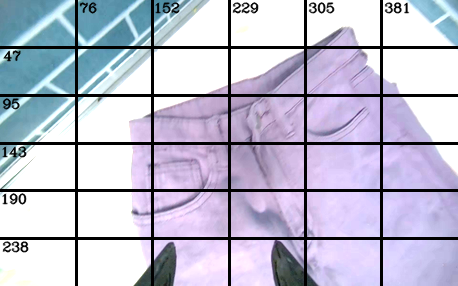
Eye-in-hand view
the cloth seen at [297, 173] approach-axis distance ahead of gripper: 10.9 centimetres.
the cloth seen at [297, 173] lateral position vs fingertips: Right by 9.6 centimetres.
